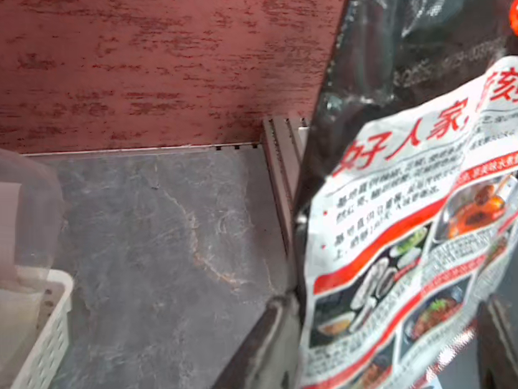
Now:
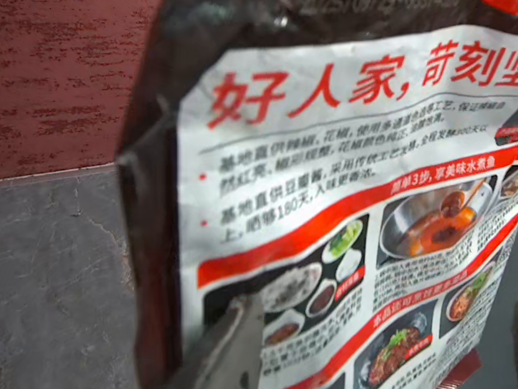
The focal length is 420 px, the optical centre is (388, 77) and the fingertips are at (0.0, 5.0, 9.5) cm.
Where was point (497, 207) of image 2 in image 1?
out of view
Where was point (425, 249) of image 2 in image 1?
[460, 231]
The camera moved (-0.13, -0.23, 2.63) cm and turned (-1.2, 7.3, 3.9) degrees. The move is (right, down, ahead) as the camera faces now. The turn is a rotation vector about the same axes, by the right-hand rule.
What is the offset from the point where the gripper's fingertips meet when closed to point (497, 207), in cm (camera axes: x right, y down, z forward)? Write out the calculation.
In image 1: out of view, so can't triangulate
Depth by eye ≈ 14.3 cm
Right of the camera ≈ 3.7 cm
Down from the camera ≈ 4.2 cm
Offset = (right, down, depth) - fingertips = (3.7, 4.2, 14.3) - (0.0, 5.0, 9.5) = (3.7, -0.8, 4.8) cm
Would the fingertips close on that exact spot? no
